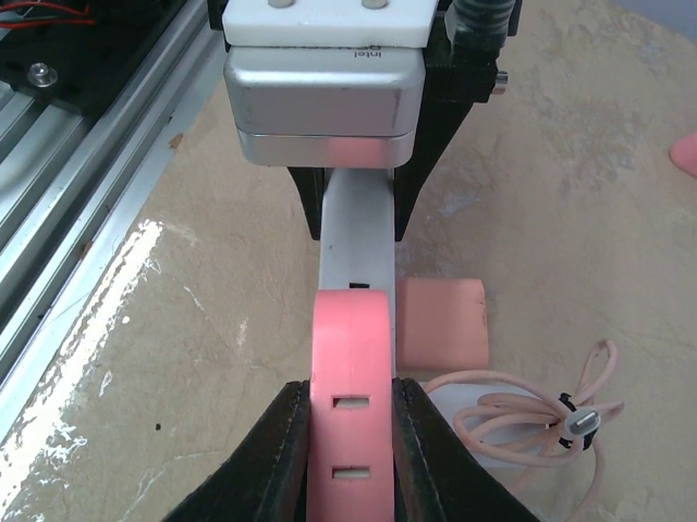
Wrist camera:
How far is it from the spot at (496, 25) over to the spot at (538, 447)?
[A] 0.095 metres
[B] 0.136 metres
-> B
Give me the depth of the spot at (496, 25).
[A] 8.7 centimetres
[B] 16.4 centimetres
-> A
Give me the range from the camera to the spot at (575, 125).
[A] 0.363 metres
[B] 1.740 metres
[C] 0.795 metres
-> A
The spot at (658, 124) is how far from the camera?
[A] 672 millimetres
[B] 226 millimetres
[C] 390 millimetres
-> C
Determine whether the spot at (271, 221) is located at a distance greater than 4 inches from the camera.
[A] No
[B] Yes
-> B
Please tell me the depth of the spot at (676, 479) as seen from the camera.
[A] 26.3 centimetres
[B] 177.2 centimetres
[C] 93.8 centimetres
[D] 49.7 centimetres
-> A
